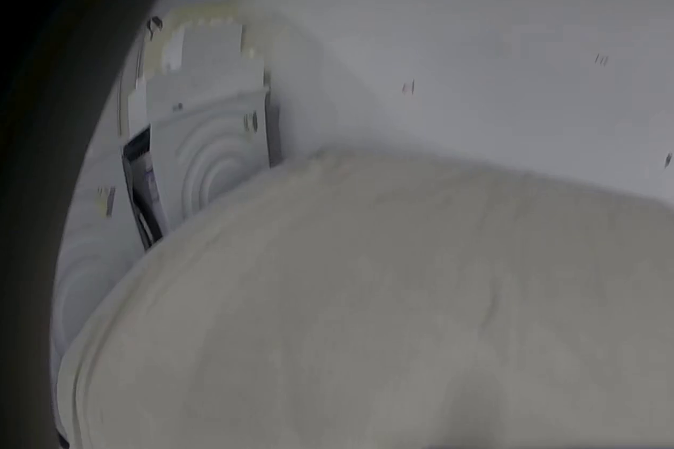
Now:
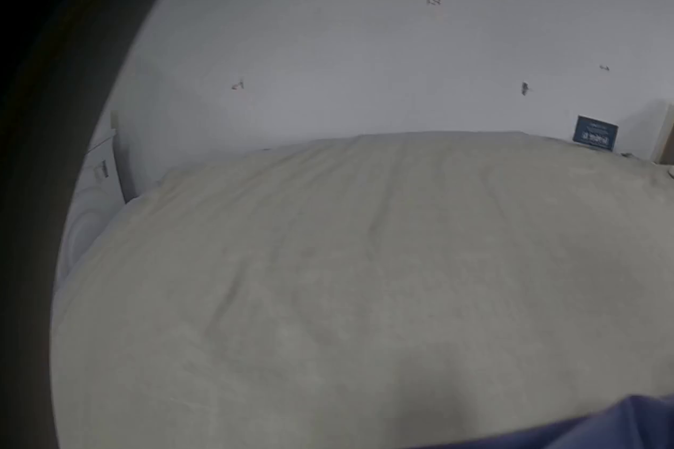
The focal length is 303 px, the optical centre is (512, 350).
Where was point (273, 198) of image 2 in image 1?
[487, 223]
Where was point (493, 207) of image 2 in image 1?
[671, 287]
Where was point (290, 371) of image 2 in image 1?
[580, 387]
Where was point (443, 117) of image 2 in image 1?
[596, 173]
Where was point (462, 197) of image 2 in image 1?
[648, 273]
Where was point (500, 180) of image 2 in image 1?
[667, 260]
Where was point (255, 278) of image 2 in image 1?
[516, 301]
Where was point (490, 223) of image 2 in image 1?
[673, 302]
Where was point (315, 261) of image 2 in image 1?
[565, 303]
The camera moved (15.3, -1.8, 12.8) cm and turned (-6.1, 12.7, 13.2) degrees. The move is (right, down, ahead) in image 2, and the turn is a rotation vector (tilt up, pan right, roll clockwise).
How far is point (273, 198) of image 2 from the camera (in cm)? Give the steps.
Same point in image 1: (487, 223)
Lens distortion: too large to triangulate
Depth by eye ≈ 32.4 cm
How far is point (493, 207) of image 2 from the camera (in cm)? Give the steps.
Same point in image 1: (671, 287)
Lens distortion: too large to triangulate
Depth by eye ≈ 37.3 cm
